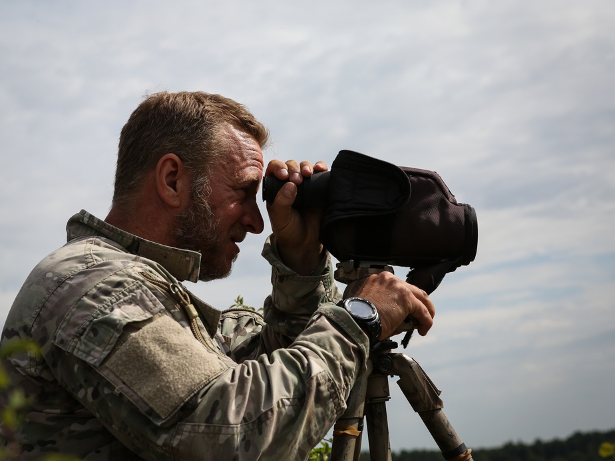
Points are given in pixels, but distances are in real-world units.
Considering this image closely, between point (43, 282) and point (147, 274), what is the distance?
0.32 m

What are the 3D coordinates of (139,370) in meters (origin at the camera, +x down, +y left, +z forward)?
(0.38, 0.45, 1.82)

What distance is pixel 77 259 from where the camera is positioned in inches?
82.3

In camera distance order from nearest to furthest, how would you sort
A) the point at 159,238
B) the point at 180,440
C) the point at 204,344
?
1. the point at 180,440
2. the point at 204,344
3. the point at 159,238

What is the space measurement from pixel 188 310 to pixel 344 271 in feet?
2.39

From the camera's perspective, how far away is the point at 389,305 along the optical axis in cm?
231

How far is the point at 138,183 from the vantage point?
2.73 meters

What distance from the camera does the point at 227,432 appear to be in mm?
1796

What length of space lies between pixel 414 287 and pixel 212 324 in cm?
73

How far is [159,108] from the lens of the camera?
9.57 ft

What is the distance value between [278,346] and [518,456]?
4112mm

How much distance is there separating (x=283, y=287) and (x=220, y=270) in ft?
1.07

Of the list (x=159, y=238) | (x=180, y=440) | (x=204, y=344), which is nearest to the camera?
(x=180, y=440)

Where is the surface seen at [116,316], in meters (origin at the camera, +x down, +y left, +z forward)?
(0.24, 0.53, 1.87)

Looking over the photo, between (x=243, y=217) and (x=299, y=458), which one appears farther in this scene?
(x=243, y=217)

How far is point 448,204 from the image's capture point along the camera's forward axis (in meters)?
2.57

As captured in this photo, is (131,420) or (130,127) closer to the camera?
(131,420)

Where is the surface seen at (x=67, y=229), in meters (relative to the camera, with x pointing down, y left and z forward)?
(-0.01, 0.90, 2.53)

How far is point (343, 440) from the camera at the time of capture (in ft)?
7.93

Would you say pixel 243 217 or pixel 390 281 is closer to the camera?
pixel 390 281

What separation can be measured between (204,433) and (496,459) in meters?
3.79

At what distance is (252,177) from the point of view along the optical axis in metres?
2.85

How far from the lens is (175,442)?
179 cm
